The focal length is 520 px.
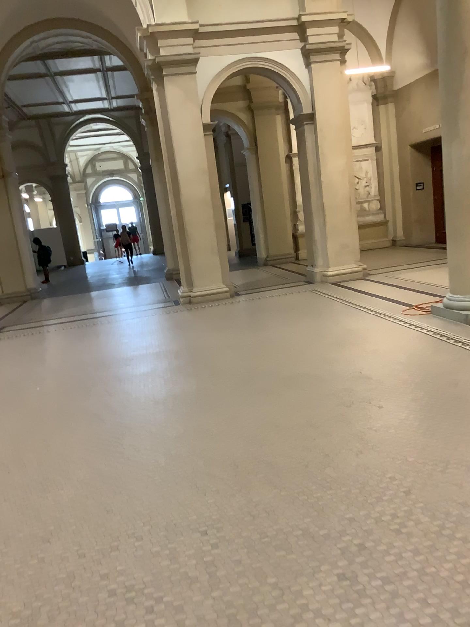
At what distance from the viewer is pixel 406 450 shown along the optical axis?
3107 millimetres

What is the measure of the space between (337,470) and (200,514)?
2.70 ft

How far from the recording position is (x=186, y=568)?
231 cm

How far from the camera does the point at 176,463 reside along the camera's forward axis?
130 inches

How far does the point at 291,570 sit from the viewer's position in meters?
2.21

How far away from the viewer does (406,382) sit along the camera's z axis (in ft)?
13.9

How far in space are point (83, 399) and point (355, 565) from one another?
3121 mm

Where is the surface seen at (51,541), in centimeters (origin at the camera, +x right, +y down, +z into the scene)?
(-93, 119, 265)

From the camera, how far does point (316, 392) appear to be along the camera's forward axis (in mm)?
4250

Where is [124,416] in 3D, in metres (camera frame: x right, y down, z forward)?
(-0.88, 0.88, 4.20)

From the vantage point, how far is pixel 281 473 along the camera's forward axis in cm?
302

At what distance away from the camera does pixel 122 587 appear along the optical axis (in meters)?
2.23

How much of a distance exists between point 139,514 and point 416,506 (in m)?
1.42

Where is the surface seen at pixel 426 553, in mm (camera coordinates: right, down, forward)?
(821, 1055, 2230)

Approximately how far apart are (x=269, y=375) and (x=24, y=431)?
6.97ft

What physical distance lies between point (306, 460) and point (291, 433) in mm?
408

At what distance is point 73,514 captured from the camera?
2.86 m
